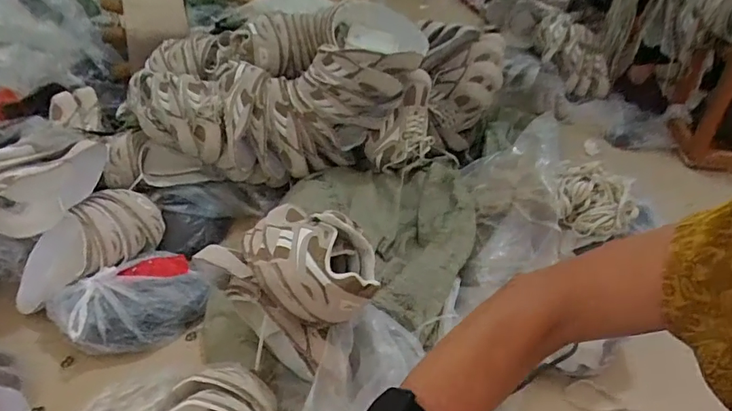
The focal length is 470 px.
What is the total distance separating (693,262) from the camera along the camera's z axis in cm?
25.2

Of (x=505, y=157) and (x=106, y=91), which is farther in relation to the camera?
(x=106, y=91)

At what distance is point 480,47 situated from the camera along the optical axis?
1.366 metres

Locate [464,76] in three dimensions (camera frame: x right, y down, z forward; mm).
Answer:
(272, -356, 1299)

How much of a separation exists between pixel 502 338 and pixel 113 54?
1.527 meters

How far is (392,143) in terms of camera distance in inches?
44.16

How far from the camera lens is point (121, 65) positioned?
4.773ft

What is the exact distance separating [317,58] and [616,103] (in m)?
1.087

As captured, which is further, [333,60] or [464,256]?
[333,60]

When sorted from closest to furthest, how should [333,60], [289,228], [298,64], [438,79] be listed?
1. [289,228]
2. [333,60]
3. [298,64]
4. [438,79]

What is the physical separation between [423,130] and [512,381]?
0.914 m

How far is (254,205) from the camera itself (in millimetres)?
1214

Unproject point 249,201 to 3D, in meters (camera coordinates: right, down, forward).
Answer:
(-0.301, -0.011, 1.212)

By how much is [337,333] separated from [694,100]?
60.62 inches

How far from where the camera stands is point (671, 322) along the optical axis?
0.852 ft

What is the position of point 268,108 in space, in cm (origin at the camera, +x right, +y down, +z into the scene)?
(-22.2, -22.2, 106.9)

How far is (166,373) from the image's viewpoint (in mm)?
801

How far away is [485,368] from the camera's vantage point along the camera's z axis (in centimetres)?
30.1

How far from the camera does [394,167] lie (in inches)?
45.49

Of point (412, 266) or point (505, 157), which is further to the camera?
point (505, 157)

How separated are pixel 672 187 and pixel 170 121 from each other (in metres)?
1.331

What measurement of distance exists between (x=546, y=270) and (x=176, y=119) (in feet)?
3.133

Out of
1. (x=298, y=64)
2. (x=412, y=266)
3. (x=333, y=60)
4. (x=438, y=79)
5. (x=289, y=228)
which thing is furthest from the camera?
(x=438, y=79)
